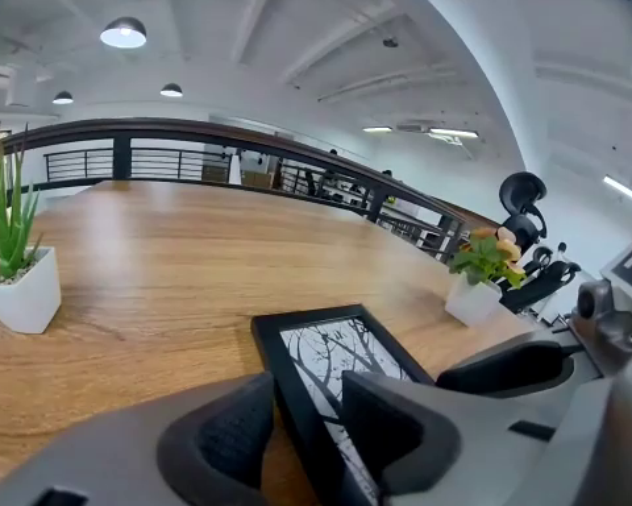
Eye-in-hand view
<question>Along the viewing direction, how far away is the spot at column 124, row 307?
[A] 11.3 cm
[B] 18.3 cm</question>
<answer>[A] 11.3 cm</answer>
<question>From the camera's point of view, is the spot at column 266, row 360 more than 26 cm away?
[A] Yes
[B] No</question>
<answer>[B] No</answer>
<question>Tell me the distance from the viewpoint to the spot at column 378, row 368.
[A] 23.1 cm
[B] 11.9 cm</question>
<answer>[B] 11.9 cm</answer>
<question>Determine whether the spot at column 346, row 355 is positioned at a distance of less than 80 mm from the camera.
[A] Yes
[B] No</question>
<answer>[B] No</answer>
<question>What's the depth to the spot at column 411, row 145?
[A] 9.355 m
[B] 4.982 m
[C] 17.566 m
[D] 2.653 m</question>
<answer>[B] 4.982 m</answer>
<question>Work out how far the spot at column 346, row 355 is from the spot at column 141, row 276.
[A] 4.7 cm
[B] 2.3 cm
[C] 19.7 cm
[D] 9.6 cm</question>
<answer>[C] 19.7 cm</answer>
